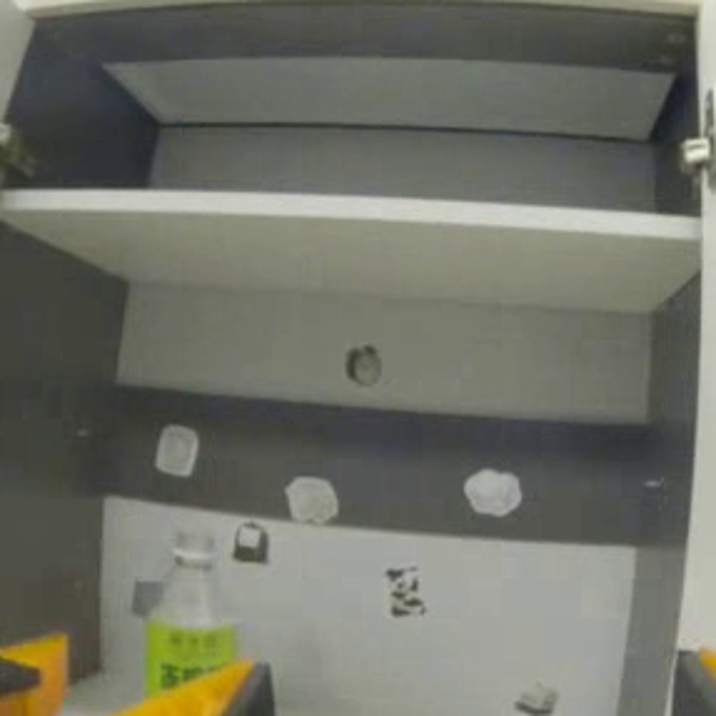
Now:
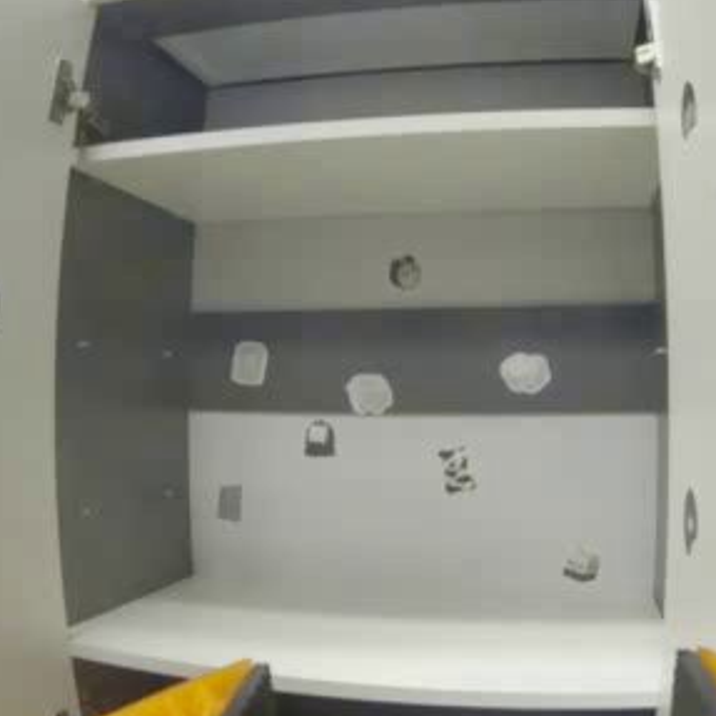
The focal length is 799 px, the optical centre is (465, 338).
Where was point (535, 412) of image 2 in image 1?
[498, 537]
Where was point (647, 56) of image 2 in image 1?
[687, 137]
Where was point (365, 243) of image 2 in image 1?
[321, 327]
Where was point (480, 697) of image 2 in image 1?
out of view
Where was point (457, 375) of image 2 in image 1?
[413, 488]
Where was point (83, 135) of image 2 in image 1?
[0, 176]
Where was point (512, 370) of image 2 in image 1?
[478, 488]
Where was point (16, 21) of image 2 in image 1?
out of view
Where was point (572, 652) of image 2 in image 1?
out of view
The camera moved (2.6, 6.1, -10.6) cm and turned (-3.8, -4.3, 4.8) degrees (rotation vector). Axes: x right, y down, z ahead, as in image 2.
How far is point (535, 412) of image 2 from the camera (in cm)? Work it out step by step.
In image 1: (498, 537)
Lens distortion: too large to triangulate
Estimated depth ≈ 79.7 cm
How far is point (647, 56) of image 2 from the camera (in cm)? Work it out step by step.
In image 1: (687, 137)
Lens distortion: too large to triangulate
Estimated depth ≈ 51.6 cm
